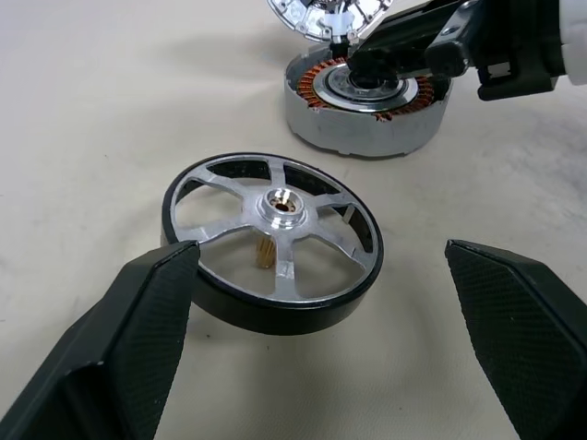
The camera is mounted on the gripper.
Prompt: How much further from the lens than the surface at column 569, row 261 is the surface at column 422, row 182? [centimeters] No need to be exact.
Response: 3

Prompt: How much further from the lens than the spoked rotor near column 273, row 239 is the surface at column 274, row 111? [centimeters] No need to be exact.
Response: 10

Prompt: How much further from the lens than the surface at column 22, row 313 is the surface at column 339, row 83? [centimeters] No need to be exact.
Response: 9

